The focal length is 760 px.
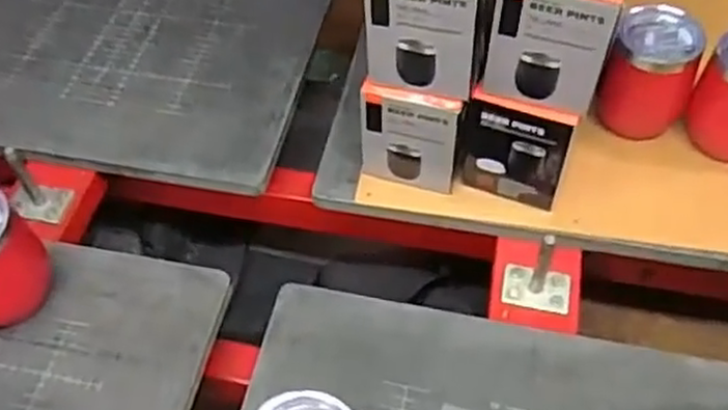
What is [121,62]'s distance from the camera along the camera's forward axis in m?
0.86

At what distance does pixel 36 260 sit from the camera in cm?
64.7

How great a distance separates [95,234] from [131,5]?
11.18 inches

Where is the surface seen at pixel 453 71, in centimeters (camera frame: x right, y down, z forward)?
(7.3, -10.9, 61.6)

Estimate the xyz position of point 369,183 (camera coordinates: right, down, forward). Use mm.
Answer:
(5, -21, 739)

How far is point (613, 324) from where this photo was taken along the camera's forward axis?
2.818ft

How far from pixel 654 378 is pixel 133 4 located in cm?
70.5

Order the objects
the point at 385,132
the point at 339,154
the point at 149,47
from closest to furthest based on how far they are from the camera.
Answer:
the point at 385,132 < the point at 339,154 < the point at 149,47

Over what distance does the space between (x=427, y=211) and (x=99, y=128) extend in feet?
1.19

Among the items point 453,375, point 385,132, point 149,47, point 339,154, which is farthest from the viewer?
point 149,47

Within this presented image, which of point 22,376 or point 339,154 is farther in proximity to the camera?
point 339,154

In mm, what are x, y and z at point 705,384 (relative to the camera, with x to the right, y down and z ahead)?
(269, 141, 612)

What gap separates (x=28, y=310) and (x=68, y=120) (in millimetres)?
249

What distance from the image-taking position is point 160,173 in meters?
0.78

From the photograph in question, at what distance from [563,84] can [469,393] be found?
10.20 inches

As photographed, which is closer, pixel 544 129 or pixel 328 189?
pixel 544 129

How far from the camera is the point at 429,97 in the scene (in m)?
0.65

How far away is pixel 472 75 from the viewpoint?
629 mm

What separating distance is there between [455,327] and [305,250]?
32.8 cm

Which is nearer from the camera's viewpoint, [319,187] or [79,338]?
[79,338]

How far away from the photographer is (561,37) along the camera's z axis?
57.5 cm

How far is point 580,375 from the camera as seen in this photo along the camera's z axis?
0.62 meters

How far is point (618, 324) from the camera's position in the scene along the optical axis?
0.86m
